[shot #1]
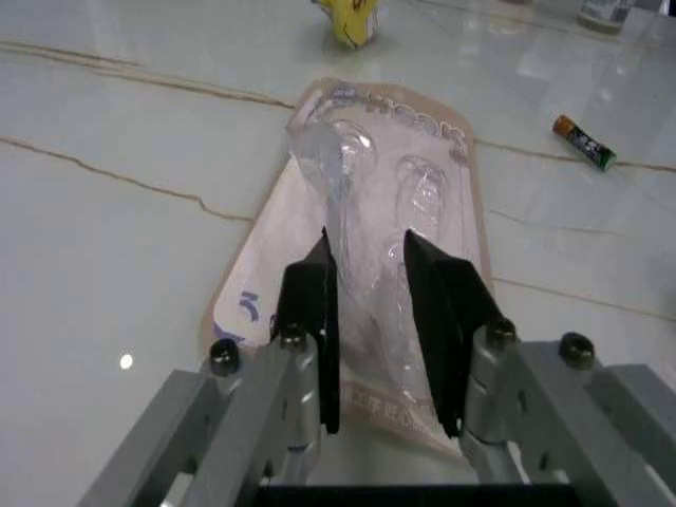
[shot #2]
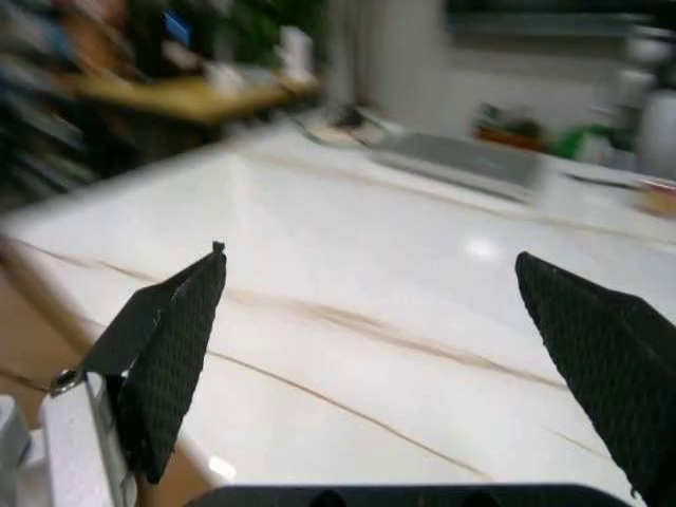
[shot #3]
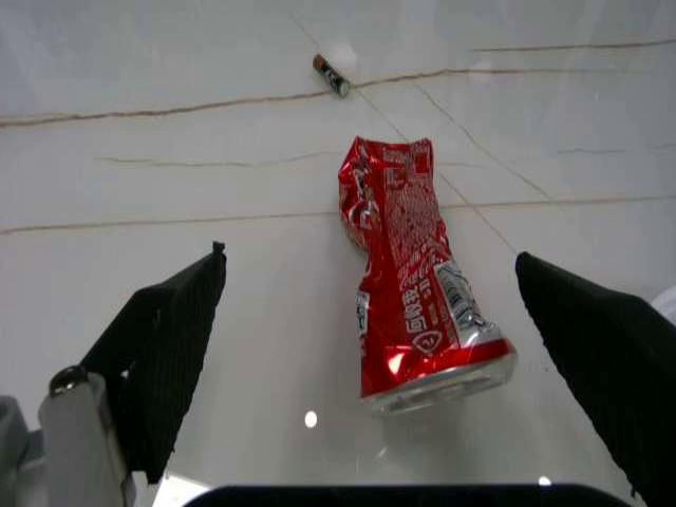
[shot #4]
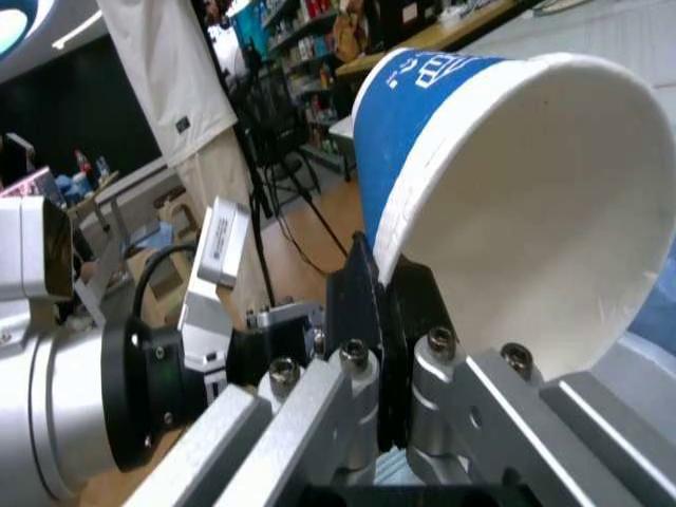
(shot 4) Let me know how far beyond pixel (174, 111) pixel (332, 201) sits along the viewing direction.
Around 1563 mm, I think.

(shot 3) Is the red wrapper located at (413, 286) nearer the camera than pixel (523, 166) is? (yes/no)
yes

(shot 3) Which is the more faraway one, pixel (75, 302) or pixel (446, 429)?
Probably pixel (75, 302).

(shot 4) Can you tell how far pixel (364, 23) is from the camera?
Estimated at 2120 mm.

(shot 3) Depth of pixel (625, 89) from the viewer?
It's roughly 255 mm from the lens.

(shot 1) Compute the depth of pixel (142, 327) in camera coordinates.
That's 116 mm.

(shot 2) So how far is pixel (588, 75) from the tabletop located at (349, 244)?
Approximately 2078 mm.

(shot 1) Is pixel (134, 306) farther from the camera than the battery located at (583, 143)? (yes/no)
no

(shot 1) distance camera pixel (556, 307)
140 mm, roughly.

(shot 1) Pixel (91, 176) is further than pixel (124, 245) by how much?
Around 23 mm deeper.

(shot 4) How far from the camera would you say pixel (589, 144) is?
Approximately 128 mm.

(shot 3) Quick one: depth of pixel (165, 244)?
Looks like 194 mm.

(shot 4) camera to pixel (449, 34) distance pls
Roughly 1395 mm.

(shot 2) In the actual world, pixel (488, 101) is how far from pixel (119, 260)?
Roughly 2284 mm in a straight line.

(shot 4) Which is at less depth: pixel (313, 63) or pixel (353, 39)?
Pixel (353, 39) is the nearer one.

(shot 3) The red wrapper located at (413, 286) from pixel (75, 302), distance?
172 mm or so.

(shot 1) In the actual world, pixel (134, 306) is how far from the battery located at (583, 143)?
Roughly 261 mm in a straight line.

